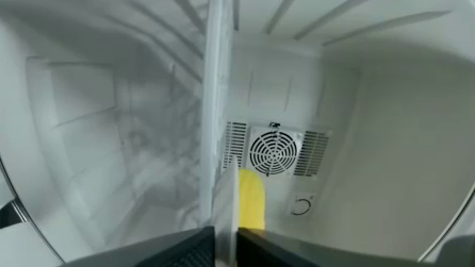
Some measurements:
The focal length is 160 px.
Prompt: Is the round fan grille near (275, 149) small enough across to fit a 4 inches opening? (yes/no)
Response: yes

